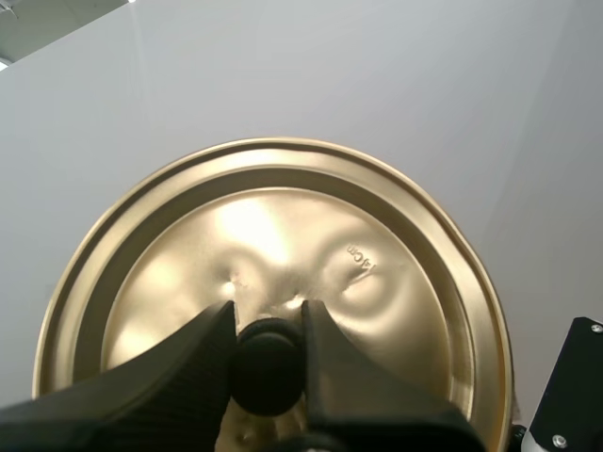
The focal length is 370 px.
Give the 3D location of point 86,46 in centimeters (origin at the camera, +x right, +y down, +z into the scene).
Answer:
(-24.5, -19.7, 39.9)

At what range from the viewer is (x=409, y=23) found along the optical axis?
439 millimetres

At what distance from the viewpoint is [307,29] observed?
0.422m

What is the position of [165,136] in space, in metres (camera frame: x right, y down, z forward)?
(-0.165, -0.103, 0.423)

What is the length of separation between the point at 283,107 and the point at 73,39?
239 millimetres

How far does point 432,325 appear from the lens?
142 mm

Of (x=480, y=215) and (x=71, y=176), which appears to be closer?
(x=71, y=176)

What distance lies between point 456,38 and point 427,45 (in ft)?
0.130

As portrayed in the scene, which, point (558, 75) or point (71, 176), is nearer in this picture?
point (71, 176)

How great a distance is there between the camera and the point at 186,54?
1.364 ft

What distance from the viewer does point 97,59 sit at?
402 mm

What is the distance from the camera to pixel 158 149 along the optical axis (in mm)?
423

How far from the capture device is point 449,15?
44.8 cm

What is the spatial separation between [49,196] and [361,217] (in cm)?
40.8

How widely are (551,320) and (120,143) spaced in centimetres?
64.3

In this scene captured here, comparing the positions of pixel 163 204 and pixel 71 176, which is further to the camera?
pixel 71 176

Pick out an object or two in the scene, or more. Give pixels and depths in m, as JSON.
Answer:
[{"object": "lid", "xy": [405, 283], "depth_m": 0.145}]

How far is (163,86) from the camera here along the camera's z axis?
0.418 meters
